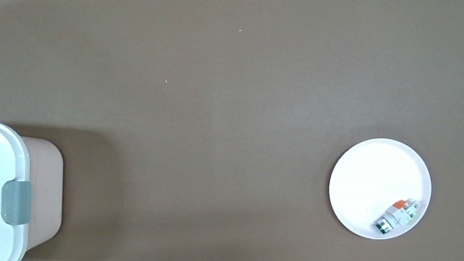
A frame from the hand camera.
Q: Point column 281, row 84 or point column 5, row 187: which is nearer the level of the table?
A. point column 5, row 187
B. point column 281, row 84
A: B
